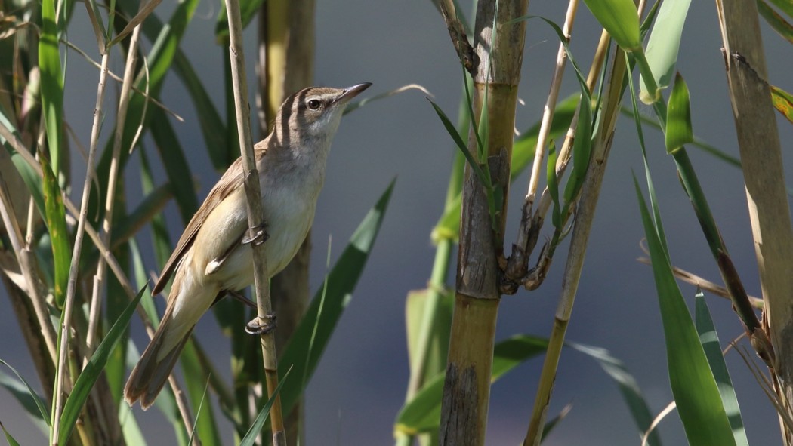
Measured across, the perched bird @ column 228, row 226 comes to 0.049 m.
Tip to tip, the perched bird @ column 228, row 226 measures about 0.188 m.
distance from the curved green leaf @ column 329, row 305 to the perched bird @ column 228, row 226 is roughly 0.060 m
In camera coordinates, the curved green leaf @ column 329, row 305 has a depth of 0.560 m.
